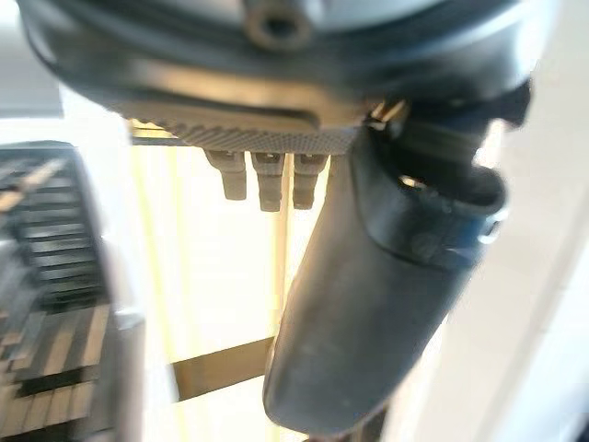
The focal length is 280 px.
range to the surface at [461, 58] = 0.046 m
farther one between the surface at [377, 403] and the surface at [410, 157] = the surface at [377, 403]
the surface at [326, 133] z distance from camera = 0.069 m
depth to the surface at [355, 379] = 0.071 m
the surface at [235, 143] observed depth = 0.075 m
